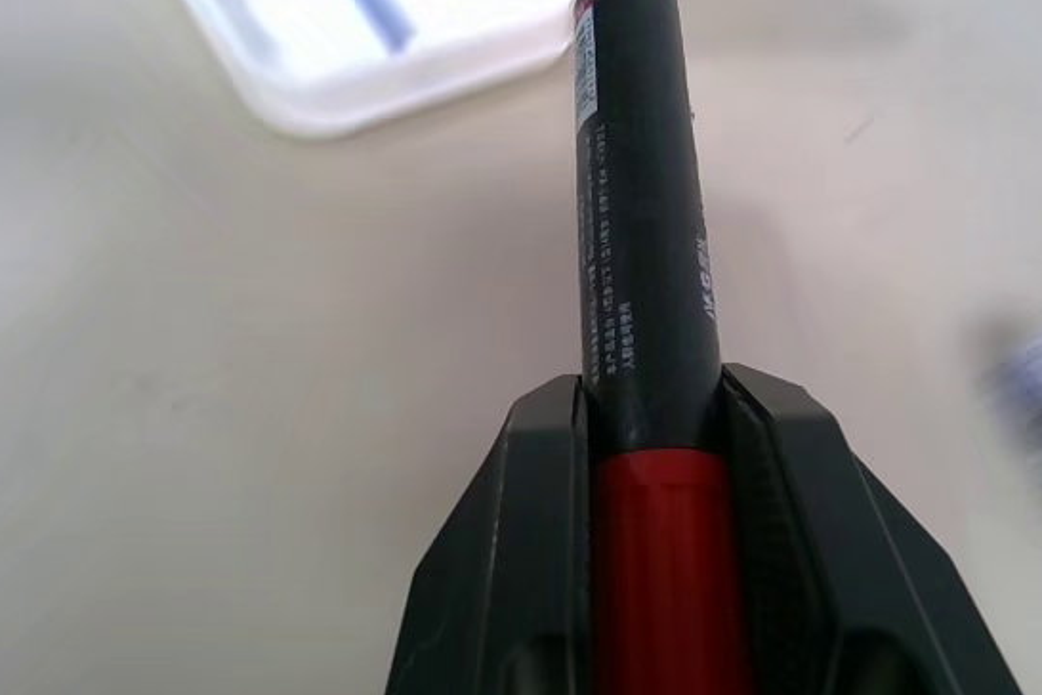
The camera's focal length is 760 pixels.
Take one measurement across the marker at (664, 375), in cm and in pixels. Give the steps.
Physical span ~ 1.6 cm
Edge pixels: (585, 378), (719, 374)
Span in the image = sqrt((719 - 585)**2 + (378 - 374)**2) = 134 px
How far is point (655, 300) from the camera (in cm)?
9.1
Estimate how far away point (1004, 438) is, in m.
0.146
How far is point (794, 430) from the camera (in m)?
0.074
